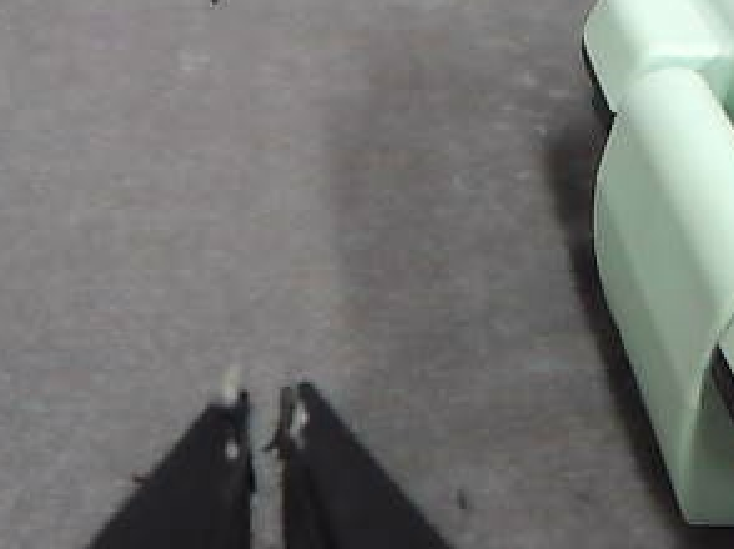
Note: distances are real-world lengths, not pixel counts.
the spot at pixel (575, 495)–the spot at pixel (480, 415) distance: 2.9 centimetres.
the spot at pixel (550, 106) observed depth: 39.3 centimetres.
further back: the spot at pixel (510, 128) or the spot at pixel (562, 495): The spot at pixel (510, 128).
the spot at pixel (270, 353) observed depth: 29.1 centimetres.
